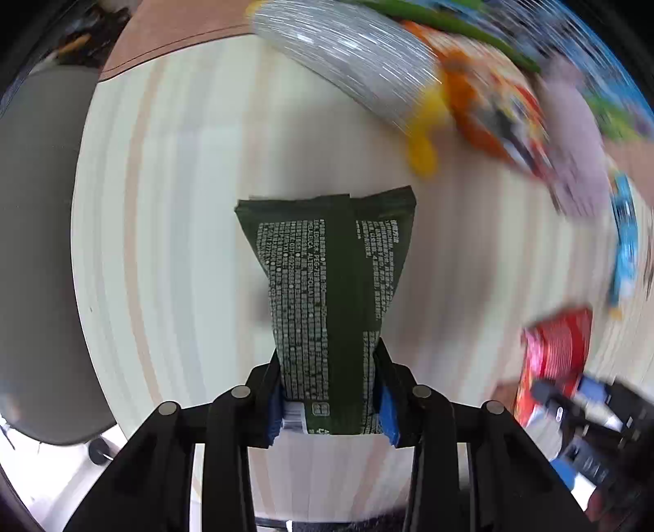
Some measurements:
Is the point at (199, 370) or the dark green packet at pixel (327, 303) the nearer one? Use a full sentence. Of the point at (199, 370) and the dark green packet at pixel (327, 303), the one in front from the camera's view is the dark green packet at pixel (327, 303).
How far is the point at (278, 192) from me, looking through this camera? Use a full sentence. The estimated depth of the point at (278, 192) from the camera is 12.6 centimeters.
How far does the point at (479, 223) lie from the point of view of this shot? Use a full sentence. The range from the camera to the point at (479, 223) is 13.4 centimeters.
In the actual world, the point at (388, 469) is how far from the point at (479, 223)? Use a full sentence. The point at (479, 223) lies at a distance from the point at (388, 469) of about 21.3 centimeters.
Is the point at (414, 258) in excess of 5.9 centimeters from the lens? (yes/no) yes
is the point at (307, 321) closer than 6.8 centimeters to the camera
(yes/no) no
